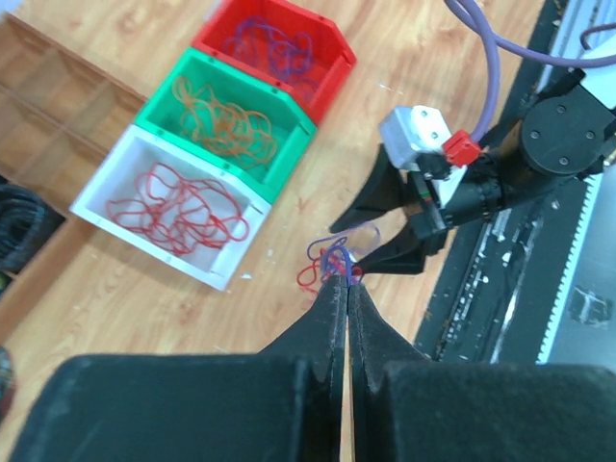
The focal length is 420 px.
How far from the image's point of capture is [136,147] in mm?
515

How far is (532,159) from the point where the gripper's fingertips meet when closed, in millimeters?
209

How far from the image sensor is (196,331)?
1.714 feet

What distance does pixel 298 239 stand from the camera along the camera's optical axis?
548 mm

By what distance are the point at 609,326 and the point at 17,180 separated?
2.494 feet

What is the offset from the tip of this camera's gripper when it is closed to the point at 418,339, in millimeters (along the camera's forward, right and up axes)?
(368, 126, -118)

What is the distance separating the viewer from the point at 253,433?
0.103 ft

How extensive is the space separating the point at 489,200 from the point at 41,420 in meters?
0.361

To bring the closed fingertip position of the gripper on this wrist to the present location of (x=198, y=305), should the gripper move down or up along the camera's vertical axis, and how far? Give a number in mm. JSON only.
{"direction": "down", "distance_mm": 73}

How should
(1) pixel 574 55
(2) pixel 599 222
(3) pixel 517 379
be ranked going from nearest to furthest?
(3) pixel 517 379, (2) pixel 599 222, (1) pixel 574 55

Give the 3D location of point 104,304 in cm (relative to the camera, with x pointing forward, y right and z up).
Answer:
(53.3, -24.8, -9.1)

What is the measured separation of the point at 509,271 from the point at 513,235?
2.03 inches

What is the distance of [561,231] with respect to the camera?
0.538 meters

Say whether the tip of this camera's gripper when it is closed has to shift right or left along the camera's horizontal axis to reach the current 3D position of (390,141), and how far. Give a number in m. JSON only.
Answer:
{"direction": "right", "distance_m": 0.047}

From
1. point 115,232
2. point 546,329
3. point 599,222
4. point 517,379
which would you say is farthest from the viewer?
point 599,222

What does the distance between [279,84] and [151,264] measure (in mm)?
276

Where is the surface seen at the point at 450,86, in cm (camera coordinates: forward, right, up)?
(60.0, 21.3, 21.5)

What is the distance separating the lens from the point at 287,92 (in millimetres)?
514

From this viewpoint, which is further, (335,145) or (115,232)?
(335,145)

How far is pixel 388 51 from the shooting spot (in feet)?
2.023

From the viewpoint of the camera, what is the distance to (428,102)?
59.4 cm

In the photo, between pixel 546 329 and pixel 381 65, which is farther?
pixel 381 65

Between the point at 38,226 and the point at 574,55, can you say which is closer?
the point at 38,226

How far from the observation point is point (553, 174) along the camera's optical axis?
0.281 m

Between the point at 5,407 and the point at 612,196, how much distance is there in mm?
817

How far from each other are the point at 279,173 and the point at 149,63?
0.269 meters

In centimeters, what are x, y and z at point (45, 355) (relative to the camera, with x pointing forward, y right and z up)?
(52.0, -30.9, -14.8)
